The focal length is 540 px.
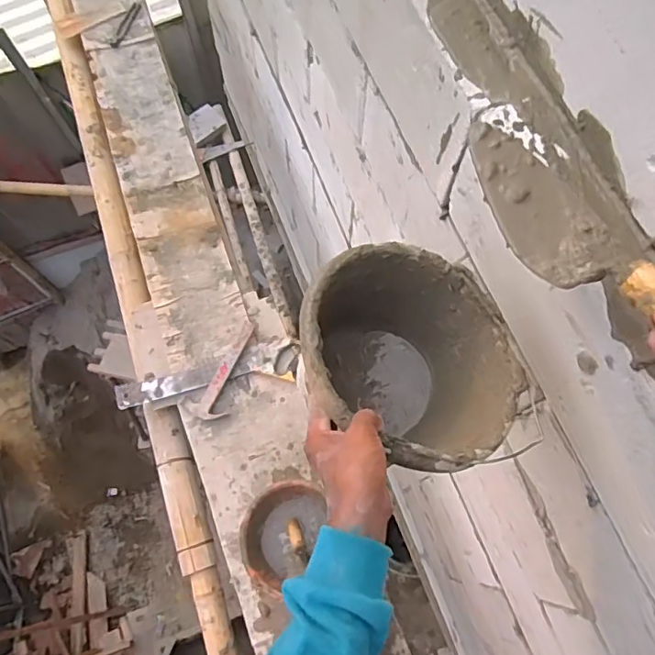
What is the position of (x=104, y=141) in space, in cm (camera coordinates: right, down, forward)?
(-69.6, -57.9, 169.7)

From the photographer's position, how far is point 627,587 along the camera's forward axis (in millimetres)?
664

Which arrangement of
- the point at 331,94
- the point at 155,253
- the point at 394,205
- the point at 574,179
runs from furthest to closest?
the point at 155,253 > the point at 331,94 > the point at 394,205 > the point at 574,179

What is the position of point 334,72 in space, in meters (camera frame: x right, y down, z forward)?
(0.014, -0.502, 1.070)

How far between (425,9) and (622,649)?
2.875 feet

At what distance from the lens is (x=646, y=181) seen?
1.735ft

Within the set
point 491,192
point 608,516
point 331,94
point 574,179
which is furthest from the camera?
point 331,94

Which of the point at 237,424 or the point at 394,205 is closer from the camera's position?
the point at 394,205

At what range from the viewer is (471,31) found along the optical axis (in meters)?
0.658

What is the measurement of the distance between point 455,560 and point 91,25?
6.486 ft

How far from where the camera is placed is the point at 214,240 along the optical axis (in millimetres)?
1573

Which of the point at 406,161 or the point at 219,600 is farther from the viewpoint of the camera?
the point at 219,600

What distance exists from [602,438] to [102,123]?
1.657 meters

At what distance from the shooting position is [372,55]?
857 mm

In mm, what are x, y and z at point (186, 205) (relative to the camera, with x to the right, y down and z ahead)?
(-415, -361, 1605)

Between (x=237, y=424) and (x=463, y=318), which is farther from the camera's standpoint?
(x=237, y=424)

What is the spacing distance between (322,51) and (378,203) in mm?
325

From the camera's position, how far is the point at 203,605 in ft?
4.281

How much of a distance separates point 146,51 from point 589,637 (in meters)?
1.924

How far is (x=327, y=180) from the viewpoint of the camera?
143.8 centimetres

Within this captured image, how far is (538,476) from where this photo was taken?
2.628 ft

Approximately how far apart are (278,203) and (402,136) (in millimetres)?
1677

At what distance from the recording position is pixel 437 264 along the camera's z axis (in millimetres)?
610
